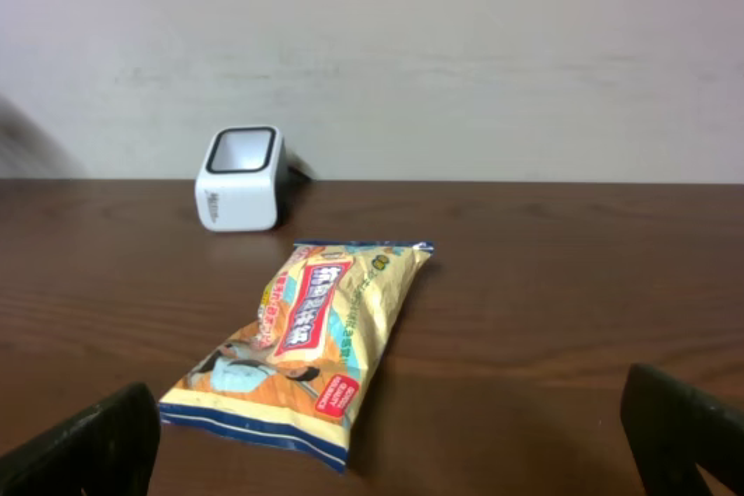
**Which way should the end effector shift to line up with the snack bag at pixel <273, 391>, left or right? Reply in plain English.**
To line up with the snack bag at pixel <273, 391>, the gripper must shift left.

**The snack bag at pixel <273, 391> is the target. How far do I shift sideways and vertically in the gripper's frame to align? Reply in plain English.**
To line the gripper up with the snack bag at pixel <273, 391> in its own frame, it should move 60 millimeters to the left and 106 millimeters down.

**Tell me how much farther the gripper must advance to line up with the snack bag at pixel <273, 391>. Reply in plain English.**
The forward distance from the fingertips along the tool axis to the snack bag at pixel <273, 391> is 126 millimeters.

